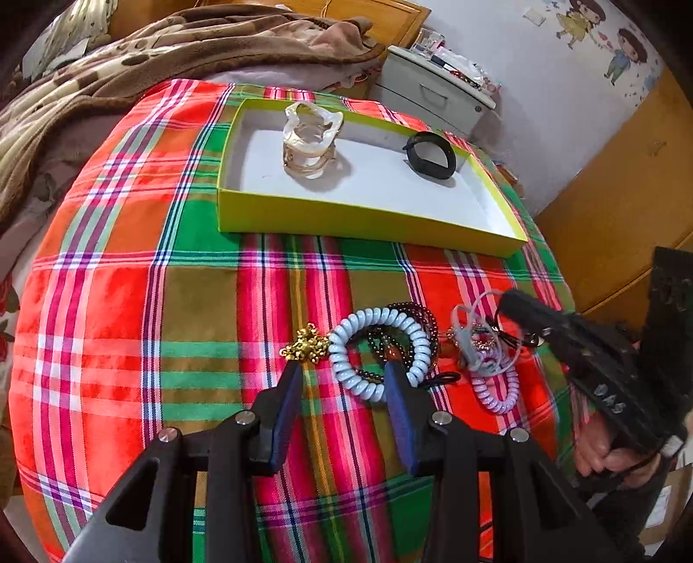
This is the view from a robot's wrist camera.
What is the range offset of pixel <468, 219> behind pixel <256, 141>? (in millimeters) ~47 mm
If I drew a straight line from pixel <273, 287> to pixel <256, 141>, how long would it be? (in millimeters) ~152 mm
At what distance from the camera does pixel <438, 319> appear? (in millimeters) ~174 mm
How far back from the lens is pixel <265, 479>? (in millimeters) ~100 mm
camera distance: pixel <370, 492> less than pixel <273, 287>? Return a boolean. True
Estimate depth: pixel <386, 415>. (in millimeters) ~133 mm
